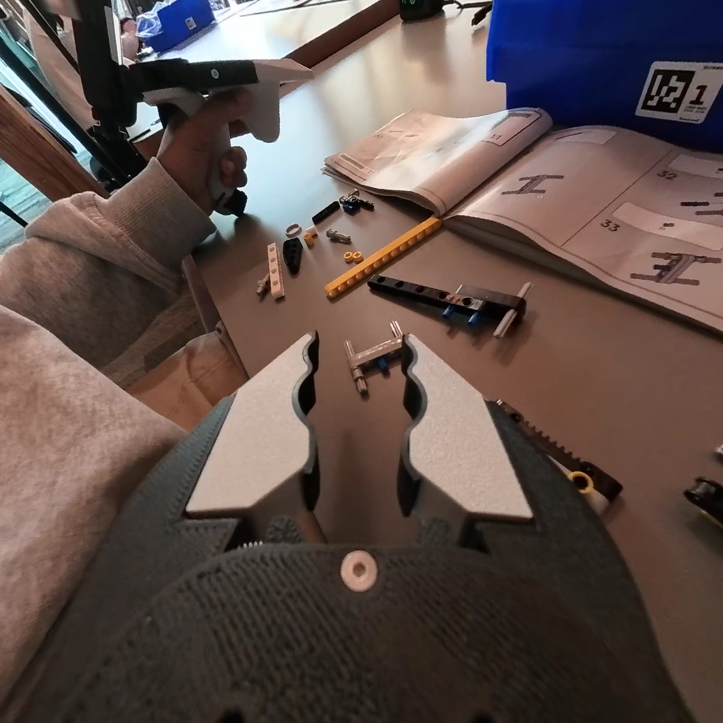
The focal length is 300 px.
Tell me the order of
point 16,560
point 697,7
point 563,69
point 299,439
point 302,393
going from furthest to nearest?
1. point 563,69
2. point 697,7
3. point 16,560
4. point 302,393
5. point 299,439

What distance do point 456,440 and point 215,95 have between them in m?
0.352

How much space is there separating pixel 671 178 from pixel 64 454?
1.264ft

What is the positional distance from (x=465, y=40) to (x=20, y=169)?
1778mm

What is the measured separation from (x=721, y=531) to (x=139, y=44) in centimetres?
231.2

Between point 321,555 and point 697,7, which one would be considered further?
point 697,7

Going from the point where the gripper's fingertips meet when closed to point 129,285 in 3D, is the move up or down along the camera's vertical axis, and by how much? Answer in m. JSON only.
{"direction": "up", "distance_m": 0.060}

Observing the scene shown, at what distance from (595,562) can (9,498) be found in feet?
0.721

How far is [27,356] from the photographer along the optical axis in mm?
214

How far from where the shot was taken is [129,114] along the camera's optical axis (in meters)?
0.259

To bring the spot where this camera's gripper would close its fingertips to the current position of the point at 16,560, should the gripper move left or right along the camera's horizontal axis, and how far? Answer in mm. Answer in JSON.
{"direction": "left", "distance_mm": 140}

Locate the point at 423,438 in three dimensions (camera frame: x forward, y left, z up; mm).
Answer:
(79, -16, -20)

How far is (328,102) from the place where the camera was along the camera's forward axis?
458 millimetres

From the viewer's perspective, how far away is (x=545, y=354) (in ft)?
0.519

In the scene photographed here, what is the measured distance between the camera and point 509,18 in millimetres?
233

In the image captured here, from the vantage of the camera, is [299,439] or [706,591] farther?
[706,591]

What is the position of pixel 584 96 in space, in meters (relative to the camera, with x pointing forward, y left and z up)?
(0.229, -0.169, 0.201)

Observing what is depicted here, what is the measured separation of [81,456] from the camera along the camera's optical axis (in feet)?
0.520

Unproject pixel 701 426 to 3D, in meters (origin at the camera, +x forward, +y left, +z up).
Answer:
(0.123, -0.138, -0.027)

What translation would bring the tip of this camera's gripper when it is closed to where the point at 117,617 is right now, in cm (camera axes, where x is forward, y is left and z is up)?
(-10.5, 3.8, -5.5)

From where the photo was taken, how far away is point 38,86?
19.83 inches

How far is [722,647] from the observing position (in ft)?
0.306

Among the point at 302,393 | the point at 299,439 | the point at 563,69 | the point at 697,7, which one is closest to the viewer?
the point at 299,439

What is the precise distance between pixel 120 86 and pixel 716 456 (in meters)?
0.438

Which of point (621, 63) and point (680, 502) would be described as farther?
point (621, 63)

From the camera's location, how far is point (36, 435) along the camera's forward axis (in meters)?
0.160

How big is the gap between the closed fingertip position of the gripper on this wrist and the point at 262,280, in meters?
0.141
